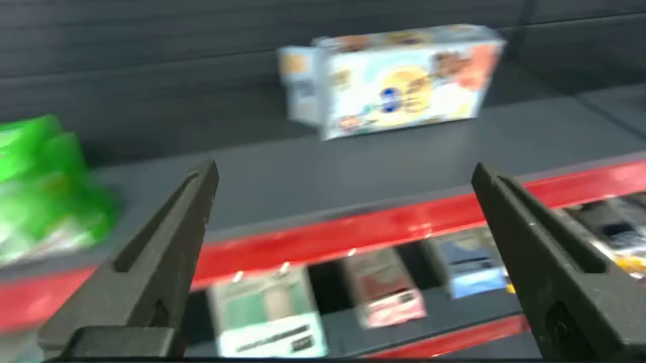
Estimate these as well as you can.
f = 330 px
Which is further off, point (518, 254) or point (55, 151)?
a) point (55, 151)
b) point (518, 254)
a
What's the additional depth of point (418, 89) compared with point (485, 184)?
a) 0.26 m
b) 0.16 m
c) 0.72 m
d) 0.44 m
a
Estimate the distance between the camera and point (42, 107).
a) 0.28 m
b) 0.51 m
b
For this image, determine the depth of point (226, 238).
a) 0.32 m
b) 1.11 m
c) 0.59 m
a
How far is point (530, 37) from me, looking through this camera?
a) 4.54 m
b) 1.17 m
c) 0.60 m
d) 2.31 m
c
Now find how far point (55, 151) is from point (485, 184).
a) 0.15 m
b) 0.31 m
b
